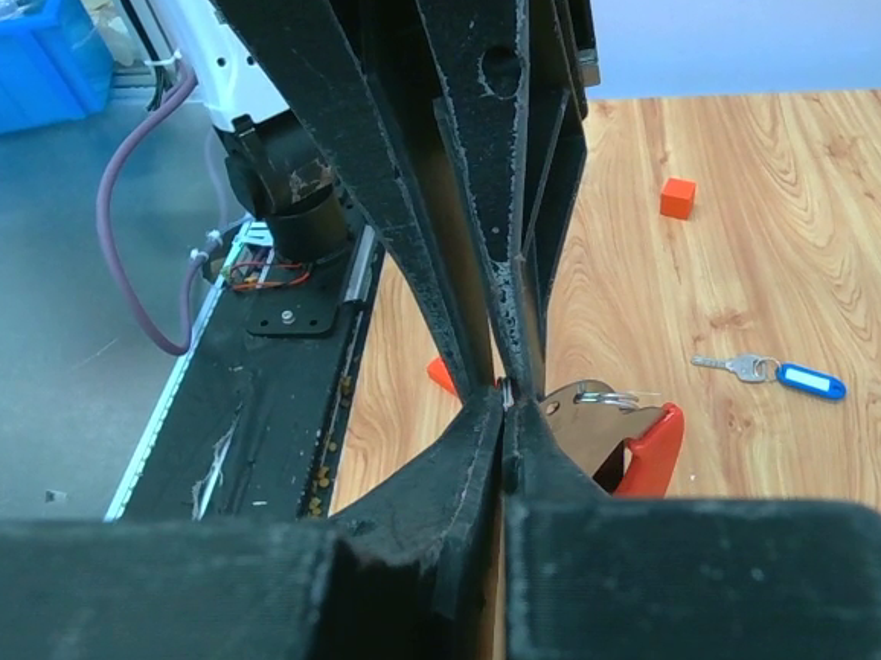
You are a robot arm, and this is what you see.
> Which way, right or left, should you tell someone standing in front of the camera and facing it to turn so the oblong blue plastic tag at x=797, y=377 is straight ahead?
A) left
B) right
A
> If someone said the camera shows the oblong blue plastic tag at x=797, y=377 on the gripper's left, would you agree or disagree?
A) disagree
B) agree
A
